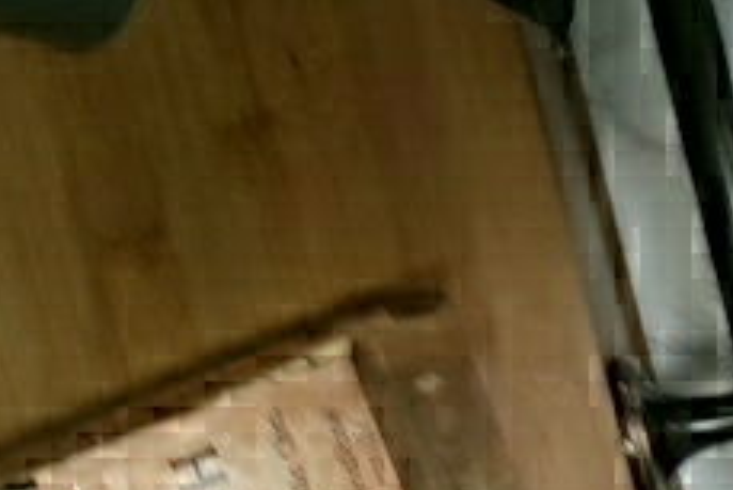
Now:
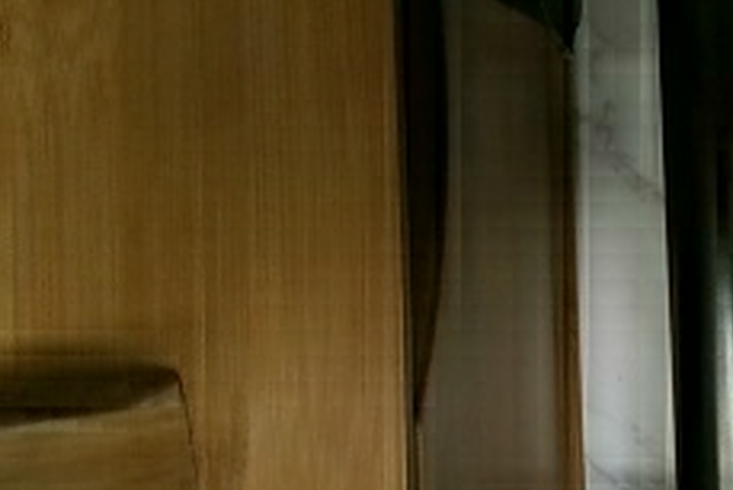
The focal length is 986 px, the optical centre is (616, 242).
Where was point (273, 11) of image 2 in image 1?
[454, 74]
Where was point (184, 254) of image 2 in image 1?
[430, 225]
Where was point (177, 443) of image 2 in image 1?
[456, 331]
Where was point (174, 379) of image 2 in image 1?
[441, 296]
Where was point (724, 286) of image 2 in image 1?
[731, 186]
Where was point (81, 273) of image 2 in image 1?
[367, 250]
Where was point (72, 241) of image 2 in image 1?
[357, 233]
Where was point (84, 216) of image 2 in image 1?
[361, 216]
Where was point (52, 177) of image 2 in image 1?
[335, 198]
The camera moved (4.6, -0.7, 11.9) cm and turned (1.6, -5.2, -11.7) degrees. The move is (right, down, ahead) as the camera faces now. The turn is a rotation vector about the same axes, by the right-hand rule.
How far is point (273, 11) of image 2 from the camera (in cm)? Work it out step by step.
Match in image 1: (454, 74)
Lens distortion: small
Corrected for the turn = (454, 74) rotated by (-1.6, 5.2, 11.7) degrees = (579, 84)
Disparity in x = 579 - 273 = 306 px
Pixels from centre = 579 - 616 = -37 px
Depth = (focal length × move right - pixels from centre × move ahead) / disparity = (986 × 4.6 - (-37) × 11.9) / 306 = (4535.6 - (-440.3)) / 306 = 4975.9 / 306 = 16.3 cm
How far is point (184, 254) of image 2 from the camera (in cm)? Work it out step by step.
Match in image 1: (430, 225)
Lens distortion: small
Corrected for the turn = (430, 225) rotated by (-1.6, 5.2, 11.7) degrees = (525, 225)
Disparity in x = 525 - 184 = 341 px
Pixels from centre = 525 - 616 = -91 px
Depth = (focal length × move right - pixels from centre × move ahead) / disparity = (986 × 4.6 - (-91) × 11.9) / 341 = (4535.6 - (-1082.9)) / 341 = 5618.5 / 341 = 16.5 cm
